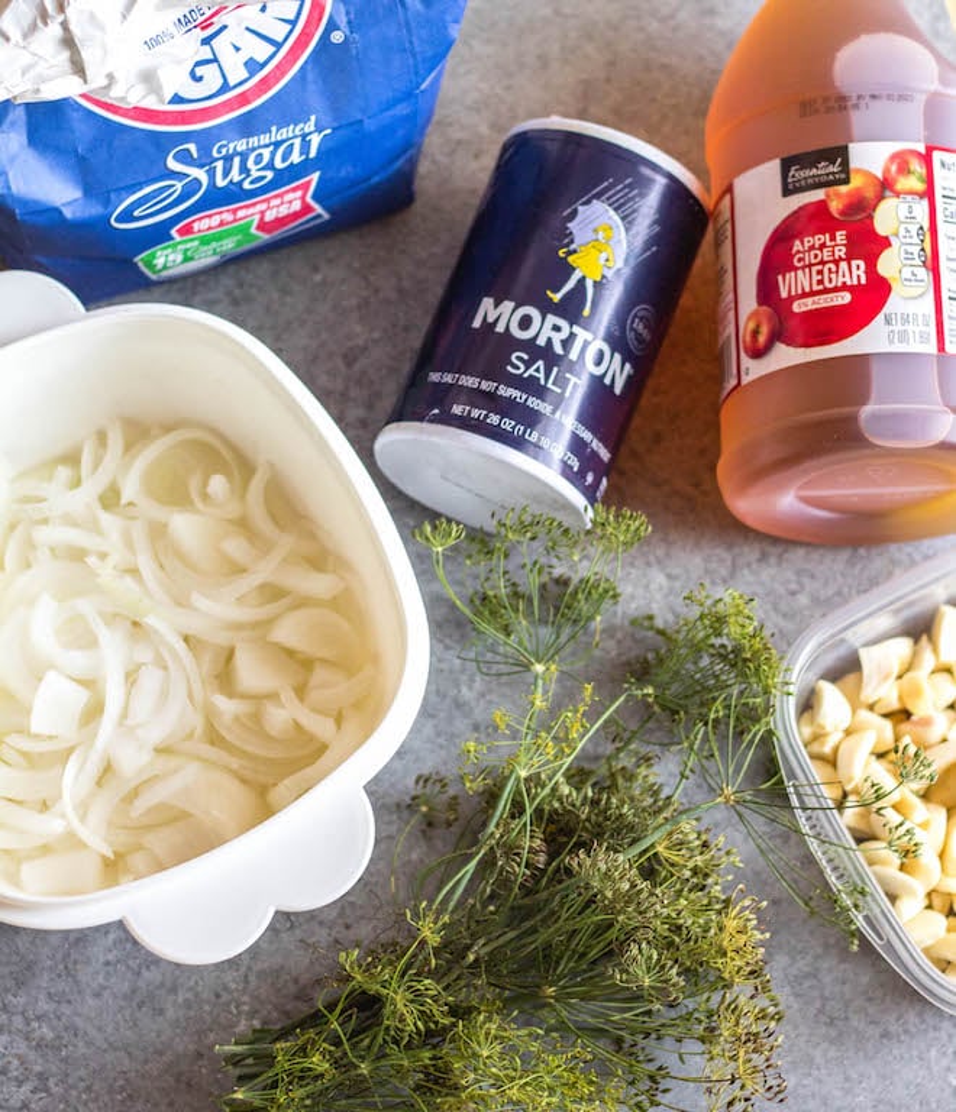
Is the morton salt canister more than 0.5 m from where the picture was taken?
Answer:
Yes.
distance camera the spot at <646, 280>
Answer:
0.632 m.
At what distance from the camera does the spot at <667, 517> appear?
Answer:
0.693 m.
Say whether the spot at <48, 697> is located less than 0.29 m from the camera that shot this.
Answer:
No.
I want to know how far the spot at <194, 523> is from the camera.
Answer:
0.626 m.
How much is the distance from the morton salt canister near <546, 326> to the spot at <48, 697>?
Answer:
0.200 m.
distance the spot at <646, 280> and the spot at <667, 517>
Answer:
0.099 m.
